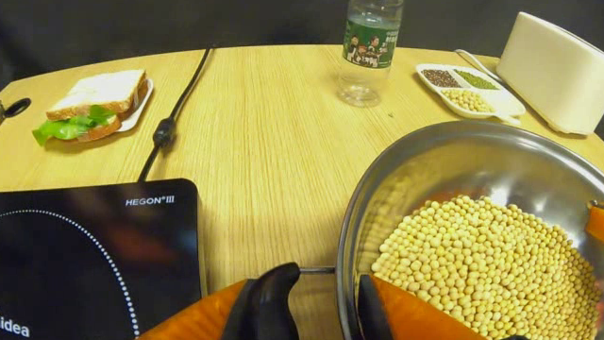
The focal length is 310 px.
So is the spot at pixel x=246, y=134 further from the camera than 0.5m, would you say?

No.

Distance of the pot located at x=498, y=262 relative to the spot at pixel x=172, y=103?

~0.414m

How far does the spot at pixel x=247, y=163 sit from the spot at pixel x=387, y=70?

Roughly 0.221m in a straight line.

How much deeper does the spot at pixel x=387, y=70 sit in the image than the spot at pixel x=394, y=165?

About 0.168m further away.

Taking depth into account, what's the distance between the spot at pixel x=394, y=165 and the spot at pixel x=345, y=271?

Somewhere around 0.091m.

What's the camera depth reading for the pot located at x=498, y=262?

It's 0.196m away.

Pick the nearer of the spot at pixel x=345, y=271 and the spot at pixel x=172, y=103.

It's the spot at pixel x=345, y=271.

